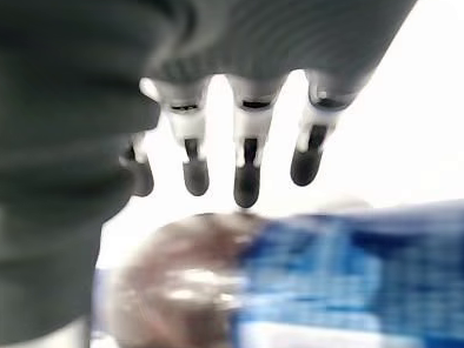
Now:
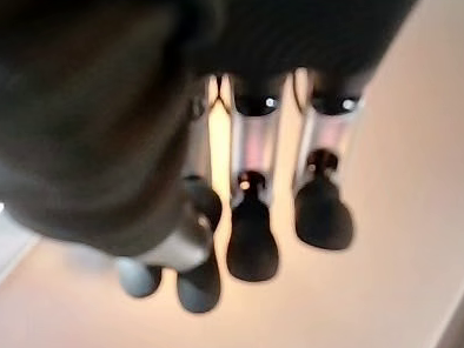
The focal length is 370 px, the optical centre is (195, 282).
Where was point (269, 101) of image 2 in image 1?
moved
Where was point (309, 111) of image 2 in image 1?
moved
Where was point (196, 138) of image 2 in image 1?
moved
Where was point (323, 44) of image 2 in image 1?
on the gripper
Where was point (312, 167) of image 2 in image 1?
moved
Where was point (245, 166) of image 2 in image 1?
moved
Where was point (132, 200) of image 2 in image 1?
on the gripper
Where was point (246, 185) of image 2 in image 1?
moved
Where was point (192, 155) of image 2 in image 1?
moved
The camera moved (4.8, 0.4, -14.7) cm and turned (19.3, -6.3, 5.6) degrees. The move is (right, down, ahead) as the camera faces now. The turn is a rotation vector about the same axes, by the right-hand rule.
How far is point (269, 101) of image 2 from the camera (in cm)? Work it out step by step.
Match in image 1: it moved, so can't triangulate
Depth ≈ 12.8 cm
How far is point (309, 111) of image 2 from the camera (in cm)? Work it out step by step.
Match in image 1: it moved, so can't triangulate
Depth ≈ 12.7 cm
